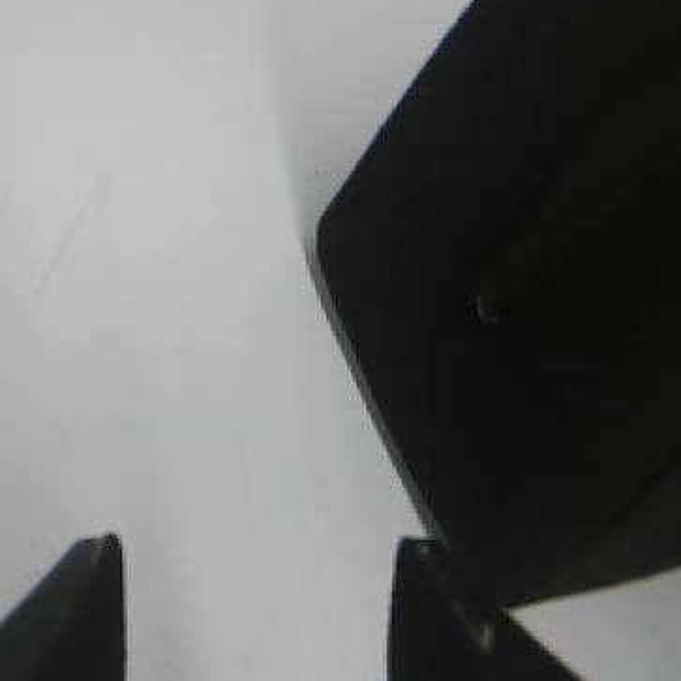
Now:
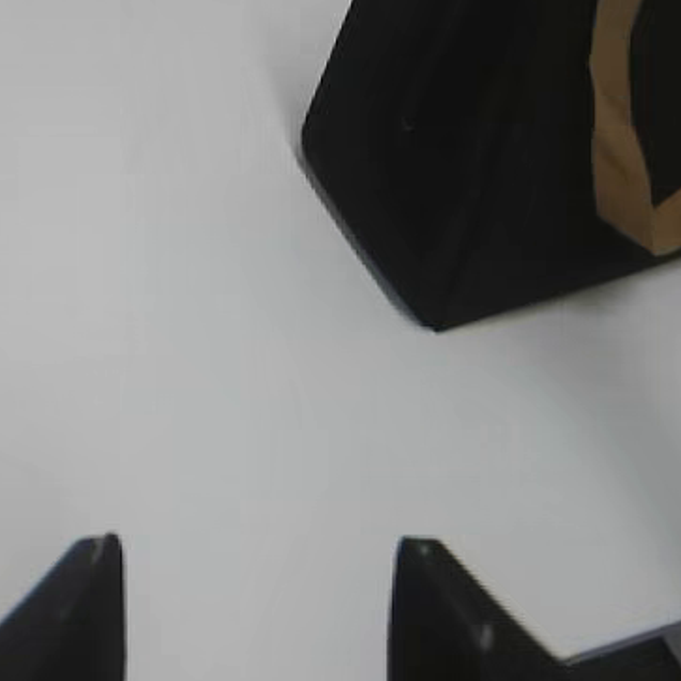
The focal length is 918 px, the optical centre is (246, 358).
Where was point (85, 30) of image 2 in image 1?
out of view
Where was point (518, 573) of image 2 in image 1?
out of view
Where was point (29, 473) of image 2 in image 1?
out of view
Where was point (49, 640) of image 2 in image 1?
on the gripper
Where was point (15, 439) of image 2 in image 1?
out of view
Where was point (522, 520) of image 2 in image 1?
out of view
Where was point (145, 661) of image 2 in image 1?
out of view
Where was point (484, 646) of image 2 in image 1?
on the gripper
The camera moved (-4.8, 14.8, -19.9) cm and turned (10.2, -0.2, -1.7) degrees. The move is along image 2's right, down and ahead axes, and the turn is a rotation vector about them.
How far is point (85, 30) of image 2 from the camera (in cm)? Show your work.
Match in image 1: out of view, so can't triangulate
Depth by eye ≈ 56.7 cm
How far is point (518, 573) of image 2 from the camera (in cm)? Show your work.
Match in image 1: out of view, so can't triangulate
Depth by eye ≈ 38.3 cm
